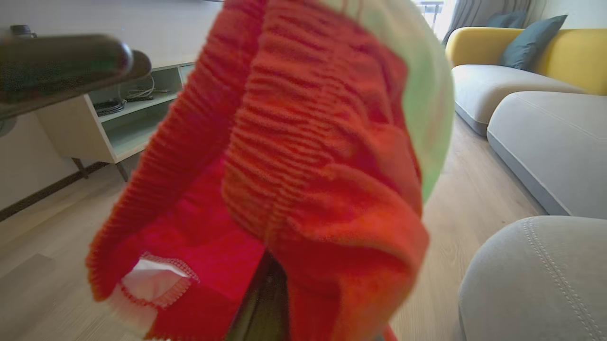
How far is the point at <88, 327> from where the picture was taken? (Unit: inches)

22.4 in

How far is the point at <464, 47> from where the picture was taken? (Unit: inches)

84.7 in

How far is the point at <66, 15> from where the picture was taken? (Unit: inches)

42.2 in

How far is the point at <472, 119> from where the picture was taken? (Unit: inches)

59.1 in

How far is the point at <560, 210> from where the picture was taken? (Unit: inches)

28.7 in

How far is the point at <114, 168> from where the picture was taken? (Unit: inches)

52.7 in

